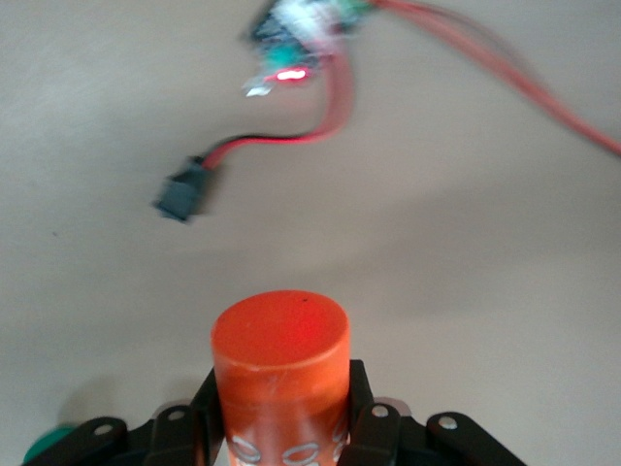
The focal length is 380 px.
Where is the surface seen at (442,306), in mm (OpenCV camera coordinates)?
(86, 46, 249)

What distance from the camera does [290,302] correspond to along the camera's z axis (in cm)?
13.8

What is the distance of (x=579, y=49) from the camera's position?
0.18 meters

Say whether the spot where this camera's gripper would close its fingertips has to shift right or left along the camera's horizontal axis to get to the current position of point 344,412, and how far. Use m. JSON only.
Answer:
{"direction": "right", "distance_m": 0.021}

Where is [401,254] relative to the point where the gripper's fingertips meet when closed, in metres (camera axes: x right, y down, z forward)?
(0.064, -0.051, 0.068)

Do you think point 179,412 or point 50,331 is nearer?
point 179,412

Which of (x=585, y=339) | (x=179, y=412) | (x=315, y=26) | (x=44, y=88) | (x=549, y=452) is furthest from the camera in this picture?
(x=549, y=452)

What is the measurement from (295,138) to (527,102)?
0.398 feet

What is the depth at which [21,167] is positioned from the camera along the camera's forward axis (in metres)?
0.21

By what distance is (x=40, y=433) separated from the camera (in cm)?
31.6

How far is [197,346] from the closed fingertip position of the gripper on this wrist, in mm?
128

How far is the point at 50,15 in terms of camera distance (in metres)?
0.18

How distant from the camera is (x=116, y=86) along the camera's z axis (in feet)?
0.63

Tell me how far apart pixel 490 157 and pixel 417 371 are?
0.16 metres

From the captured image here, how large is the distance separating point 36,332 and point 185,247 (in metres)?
0.14

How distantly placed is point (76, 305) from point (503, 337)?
29.5 centimetres

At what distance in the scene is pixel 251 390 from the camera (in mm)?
109

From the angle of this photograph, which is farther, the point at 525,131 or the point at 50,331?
the point at 50,331

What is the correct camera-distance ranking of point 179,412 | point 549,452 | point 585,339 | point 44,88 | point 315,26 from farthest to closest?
point 549,452, point 585,339, point 44,88, point 315,26, point 179,412

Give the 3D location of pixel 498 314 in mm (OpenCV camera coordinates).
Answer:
(124, 51, 250)

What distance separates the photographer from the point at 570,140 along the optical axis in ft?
0.65

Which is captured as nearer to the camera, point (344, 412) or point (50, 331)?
point (344, 412)

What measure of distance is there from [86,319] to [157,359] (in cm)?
5.6

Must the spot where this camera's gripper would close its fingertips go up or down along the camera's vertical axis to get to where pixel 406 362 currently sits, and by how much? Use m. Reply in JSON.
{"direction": "down", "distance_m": 0.028}

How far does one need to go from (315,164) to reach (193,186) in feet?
0.22

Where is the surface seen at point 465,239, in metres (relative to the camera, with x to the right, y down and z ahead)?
(0.092, 0.001, 0.227)

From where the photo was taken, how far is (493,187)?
8.35 inches
